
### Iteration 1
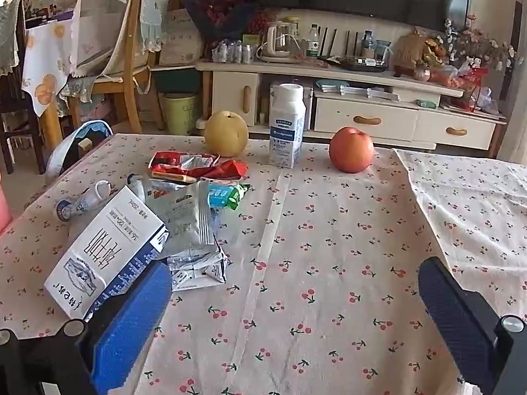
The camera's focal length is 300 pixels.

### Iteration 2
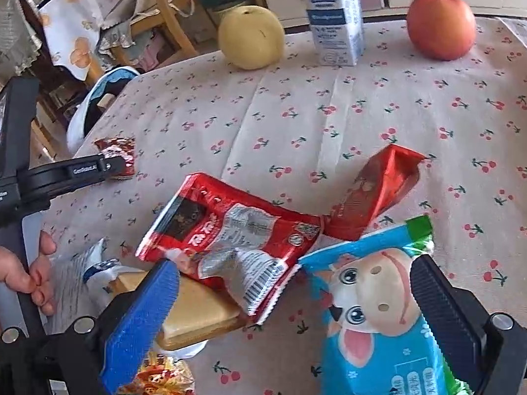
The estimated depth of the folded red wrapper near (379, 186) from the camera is 157 mm.
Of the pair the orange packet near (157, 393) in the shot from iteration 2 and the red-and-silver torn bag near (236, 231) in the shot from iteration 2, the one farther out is the red-and-silver torn bag.
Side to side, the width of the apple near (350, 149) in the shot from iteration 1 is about 78 mm.
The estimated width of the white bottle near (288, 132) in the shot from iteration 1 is 57 mm.
